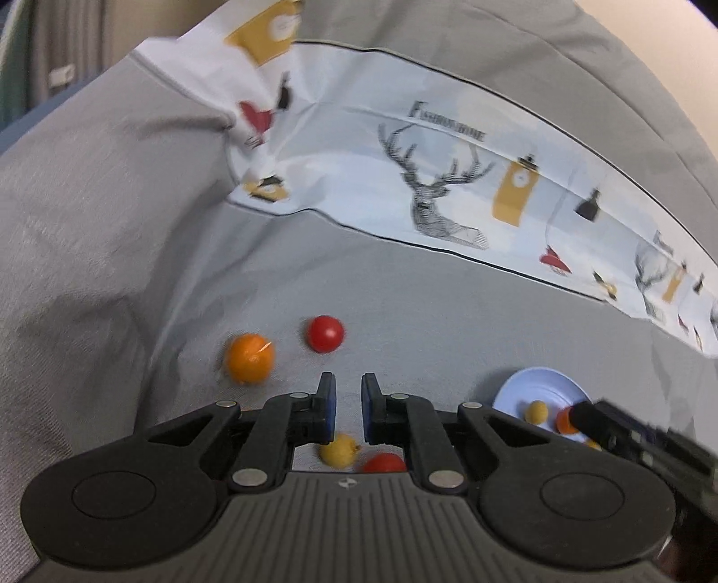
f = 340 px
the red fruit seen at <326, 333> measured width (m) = 0.034
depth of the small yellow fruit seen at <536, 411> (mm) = 293
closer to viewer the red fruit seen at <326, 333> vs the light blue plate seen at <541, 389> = red fruit
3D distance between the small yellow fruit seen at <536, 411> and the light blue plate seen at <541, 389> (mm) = 46
